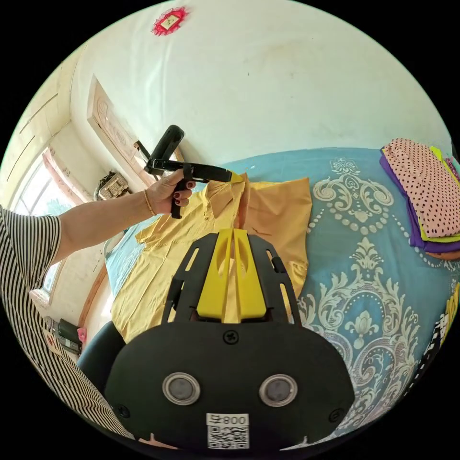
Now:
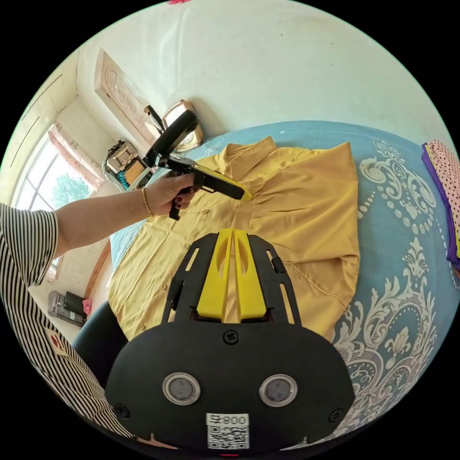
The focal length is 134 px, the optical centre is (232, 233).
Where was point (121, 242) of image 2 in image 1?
[120, 269]
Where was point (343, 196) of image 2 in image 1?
[295, 217]
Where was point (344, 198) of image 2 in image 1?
[297, 219]
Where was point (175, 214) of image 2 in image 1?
moved
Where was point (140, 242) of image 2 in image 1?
[139, 269]
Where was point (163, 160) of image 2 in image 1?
moved
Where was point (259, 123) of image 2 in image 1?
[235, 158]
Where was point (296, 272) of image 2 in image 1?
hidden
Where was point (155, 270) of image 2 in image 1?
[155, 290]
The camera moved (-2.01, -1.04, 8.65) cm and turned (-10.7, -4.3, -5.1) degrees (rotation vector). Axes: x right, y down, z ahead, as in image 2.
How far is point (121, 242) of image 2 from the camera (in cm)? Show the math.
In image 1: (120, 269)
Lens distortion: too large to triangulate
Depth by eye ~ 52.8 cm
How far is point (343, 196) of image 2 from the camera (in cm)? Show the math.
In image 1: (295, 217)
Lens distortion: too large to triangulate
Depth by eye ~ 17.8 cm
